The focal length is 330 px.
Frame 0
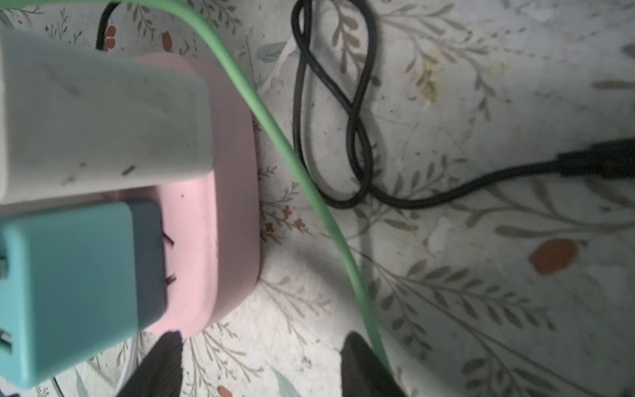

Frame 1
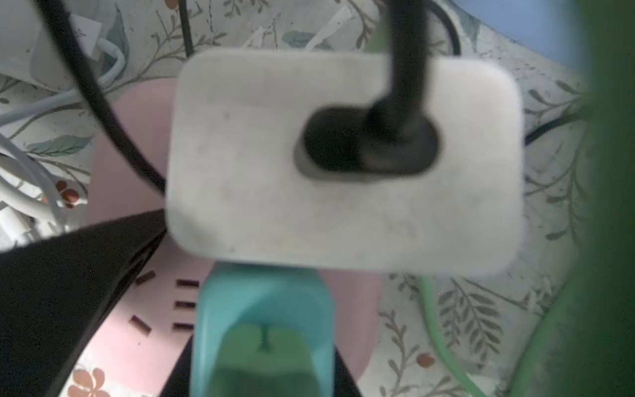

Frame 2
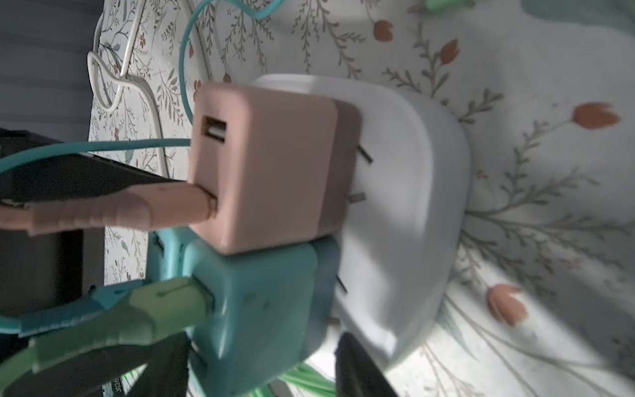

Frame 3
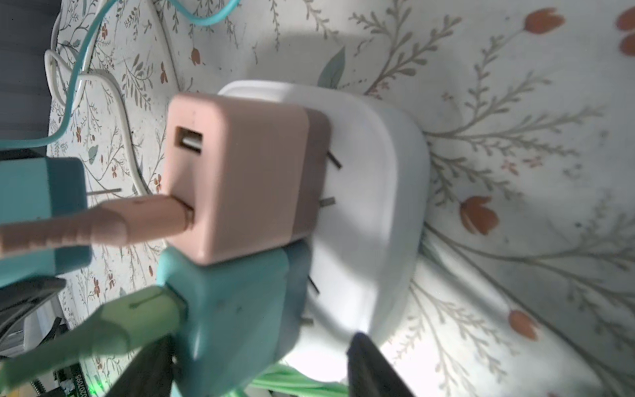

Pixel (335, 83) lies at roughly 6in from the camera.
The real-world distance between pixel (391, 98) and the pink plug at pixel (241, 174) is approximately 3in.
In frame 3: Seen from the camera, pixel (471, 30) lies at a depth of 4in.
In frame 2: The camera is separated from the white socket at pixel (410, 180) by 4in.
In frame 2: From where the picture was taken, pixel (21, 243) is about 4in away.
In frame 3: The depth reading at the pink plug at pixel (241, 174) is 3in.
